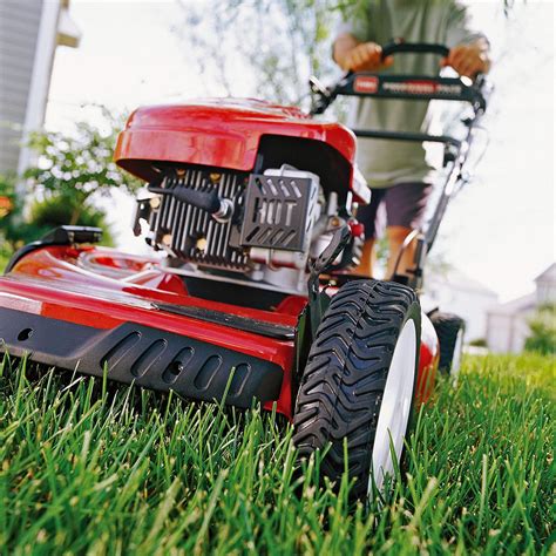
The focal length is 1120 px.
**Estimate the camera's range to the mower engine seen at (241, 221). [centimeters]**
approximately 129.6 centimeters

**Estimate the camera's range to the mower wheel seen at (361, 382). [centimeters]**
approximately 102.5 centimeters

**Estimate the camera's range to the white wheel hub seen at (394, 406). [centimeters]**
approximately 113.8 centimeters

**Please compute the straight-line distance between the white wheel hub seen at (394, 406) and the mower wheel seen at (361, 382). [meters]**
approximately 0.126 meters

